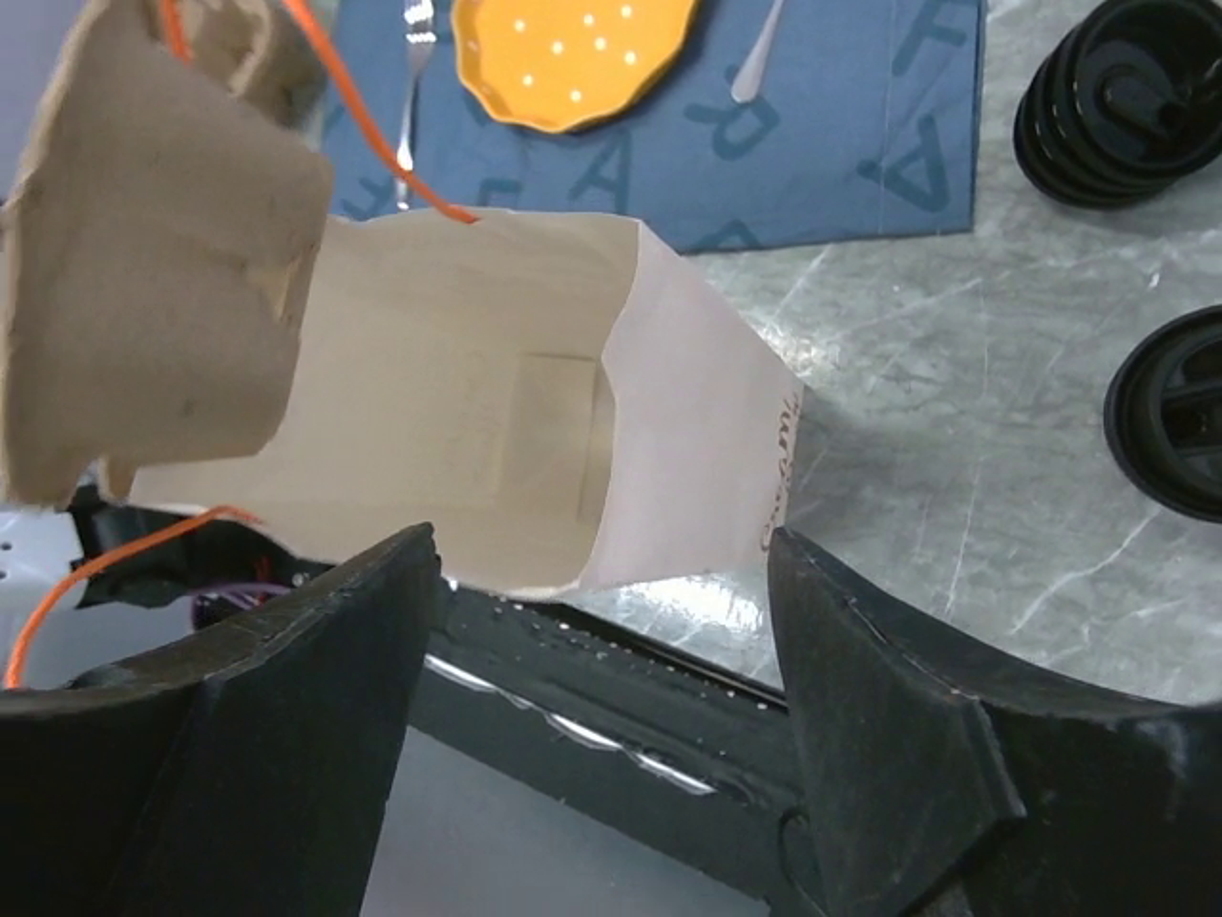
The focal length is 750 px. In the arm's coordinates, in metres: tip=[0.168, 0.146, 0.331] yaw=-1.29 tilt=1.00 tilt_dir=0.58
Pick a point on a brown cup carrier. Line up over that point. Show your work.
Brown cup carrier: pixel (167, 209)
Spot straight below the gripper: (848, 515)
Error right in the image ~ -0.063 m
Error up in the image ~ 0.062 m
Image right, in the arm's axes = (cos(yaw), sin(yaw)) = (cos(-1.29), sin(-1.29)) = (0.277, -0.961)
Image up, in the arm's axes = (-sin(yaw), cos(yaw)) = (0.961, 0.277)
Move = error right * image right + error up * image up = -0.063 * (0.277, -0.961) + 0.062 * (0.961, 0.277) = (0.042, 0.078) m
Target = tip + move = (0.168, 0.146) + (0.042, 0.078) = (0.210, 0.224) m
Length of the move = sqrt(0.042**2 + 0.078**2) = 0.089 m
Lined up before the move (within 0.02 m)? 0.089 >= 0.02, so no
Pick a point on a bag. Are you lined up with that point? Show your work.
Bag: pixel (531, 383)
Spot straight below the gripper: (848, 515)
Error right in the image ~ -0.203 m
Error up in the image ~ 0.088 m
Image right, in the arm's axes = (cos(yaw), sin(yaw)) = (cos(-1.29), sin(-1.29)) = (0.277, -0.961)
Image up, in the arm's axes = (-sin(yaw), cos(yaw)) = (0.961, 0.277)
Move = error right * image right + error up * image up = -0.203 * (0.277, -0.961) + 0.088 * (0.961, 0.277) = (0.028, 0.219) m
Target = tip + move = (0.168, 0.146) + (0.028, 0.219) = (0.196, 0.365) m
Length of the move = sqrt(0.028**2 + 0.219**2) = 0.221 m
Lined up (within 0.02 m)? 0.221 >= 0.02, so no
